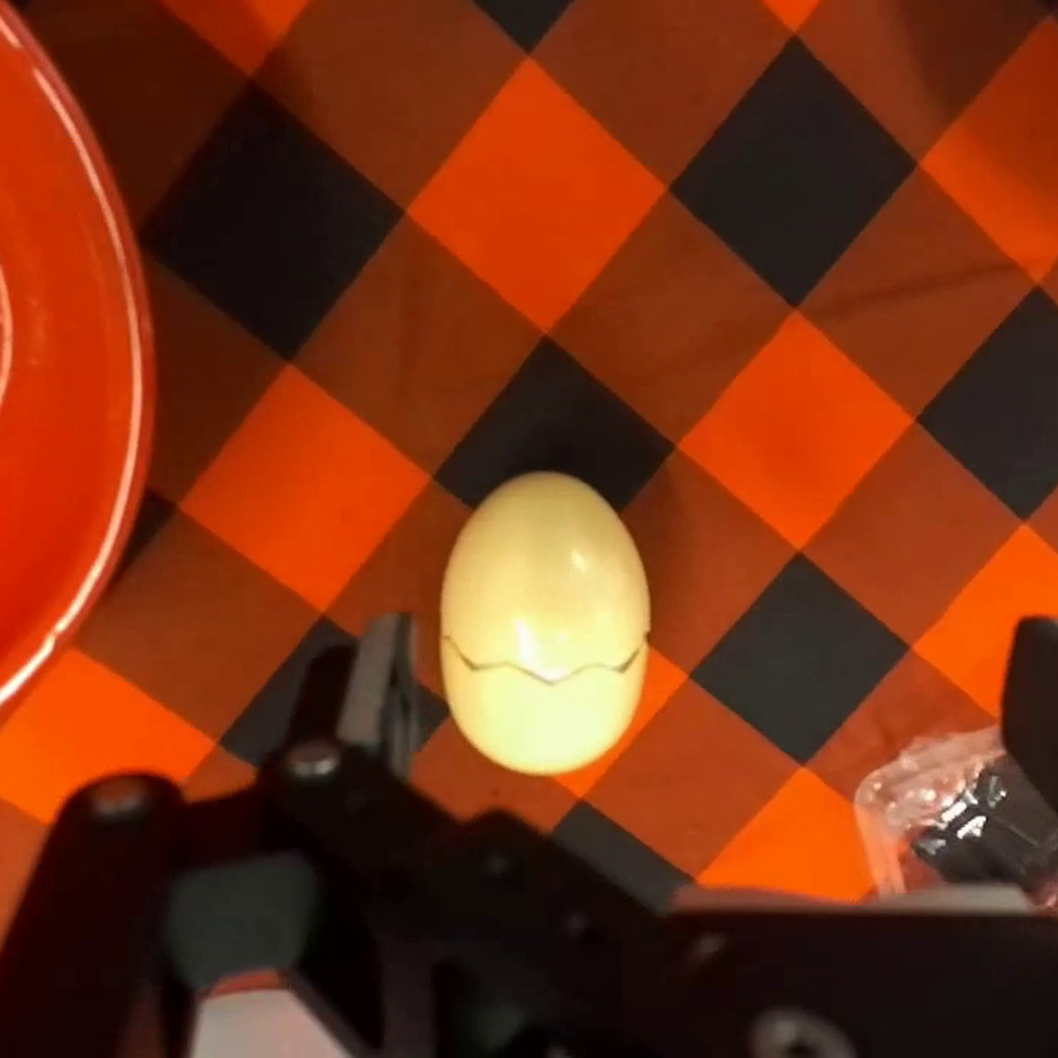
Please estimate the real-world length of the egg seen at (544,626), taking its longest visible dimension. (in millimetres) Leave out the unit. 60
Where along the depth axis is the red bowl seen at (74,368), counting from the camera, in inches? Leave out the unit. 7.9
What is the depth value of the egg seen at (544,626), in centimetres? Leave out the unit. 20.1
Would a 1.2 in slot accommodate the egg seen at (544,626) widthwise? no
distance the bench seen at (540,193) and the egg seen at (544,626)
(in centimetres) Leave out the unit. 9.2
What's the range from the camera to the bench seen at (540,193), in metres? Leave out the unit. 0.225
